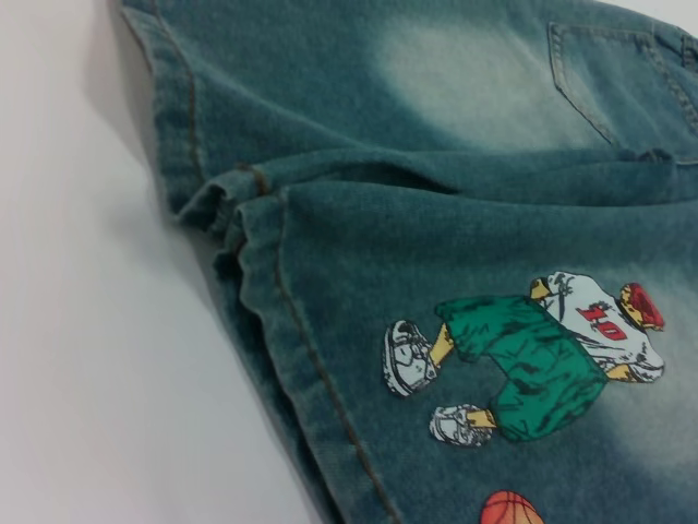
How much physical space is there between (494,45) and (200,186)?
224 mm

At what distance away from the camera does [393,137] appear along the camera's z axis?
0.967 ft

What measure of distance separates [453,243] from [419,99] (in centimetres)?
9.7

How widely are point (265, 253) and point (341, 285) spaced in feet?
0.10

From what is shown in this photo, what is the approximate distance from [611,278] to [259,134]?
6.86 inches

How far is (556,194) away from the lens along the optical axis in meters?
0.30

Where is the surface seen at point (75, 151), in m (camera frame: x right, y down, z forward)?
(-0.086, -0.038, 0.216)

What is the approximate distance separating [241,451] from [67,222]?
86mm

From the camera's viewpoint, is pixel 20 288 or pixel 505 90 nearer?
pixel 20 288

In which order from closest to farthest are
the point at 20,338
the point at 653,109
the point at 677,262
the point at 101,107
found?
the point at 20,338, the point at 101,107, the point at 677,262, the point at 653,109

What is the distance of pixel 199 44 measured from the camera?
0.875 ft

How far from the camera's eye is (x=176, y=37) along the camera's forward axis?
0.26m

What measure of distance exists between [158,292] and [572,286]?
177mm

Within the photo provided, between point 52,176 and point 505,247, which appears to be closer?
point 52,176

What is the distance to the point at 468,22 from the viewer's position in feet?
1.24

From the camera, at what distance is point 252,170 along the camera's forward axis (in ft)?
0.71

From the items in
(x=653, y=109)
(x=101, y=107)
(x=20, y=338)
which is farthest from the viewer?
(x=653, y=109)

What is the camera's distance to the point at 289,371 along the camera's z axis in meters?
0.21

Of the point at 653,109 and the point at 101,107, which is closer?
the point at 101,107

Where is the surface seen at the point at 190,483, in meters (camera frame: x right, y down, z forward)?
(-0.041, 0.057, 0.180)

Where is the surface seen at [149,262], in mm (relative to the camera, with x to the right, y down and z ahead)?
(-60, -2, 208)

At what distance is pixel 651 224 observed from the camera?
1.053ft

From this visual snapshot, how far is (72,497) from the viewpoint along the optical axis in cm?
16.5
